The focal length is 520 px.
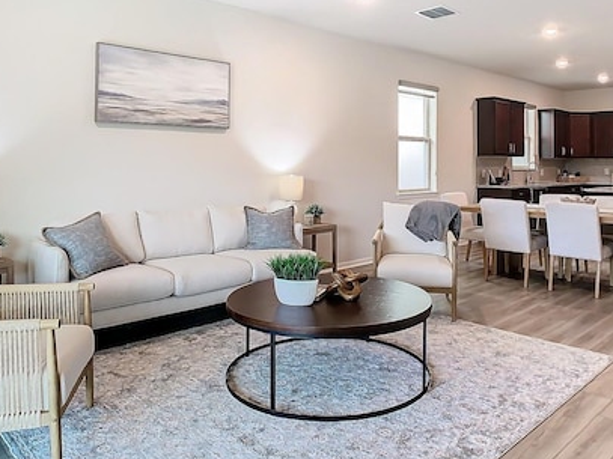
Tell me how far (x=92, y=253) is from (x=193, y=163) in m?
1.41

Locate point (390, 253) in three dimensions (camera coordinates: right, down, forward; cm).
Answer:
(77, 21, 472)

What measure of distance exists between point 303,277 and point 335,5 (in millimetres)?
3019

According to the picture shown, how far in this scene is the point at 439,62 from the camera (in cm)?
707

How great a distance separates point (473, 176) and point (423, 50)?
2274 mm

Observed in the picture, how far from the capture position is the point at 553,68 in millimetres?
7668

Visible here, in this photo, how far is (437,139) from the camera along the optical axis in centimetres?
721

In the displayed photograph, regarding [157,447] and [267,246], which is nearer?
[157,447]

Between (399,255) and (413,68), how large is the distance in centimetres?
330

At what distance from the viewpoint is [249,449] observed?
2.38m

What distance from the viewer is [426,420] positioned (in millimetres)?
2580

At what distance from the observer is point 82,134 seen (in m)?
4.17

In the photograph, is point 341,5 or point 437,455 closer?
point 437,455

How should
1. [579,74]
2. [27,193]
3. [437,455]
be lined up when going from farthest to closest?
[579,74], [27,193], [437,455]

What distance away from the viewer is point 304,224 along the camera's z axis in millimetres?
5467

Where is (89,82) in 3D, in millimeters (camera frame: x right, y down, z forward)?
(-1715, -1181, 4170)

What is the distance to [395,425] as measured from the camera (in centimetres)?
254

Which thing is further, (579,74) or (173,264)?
(579,74)

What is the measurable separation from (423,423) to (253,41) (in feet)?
12.9

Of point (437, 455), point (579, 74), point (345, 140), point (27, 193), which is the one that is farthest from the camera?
point (579, 74)

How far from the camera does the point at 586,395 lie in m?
2.83

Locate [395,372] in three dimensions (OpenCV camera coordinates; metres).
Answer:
(0.54, 0.84, 3.15)

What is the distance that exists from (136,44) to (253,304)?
268 centimetres
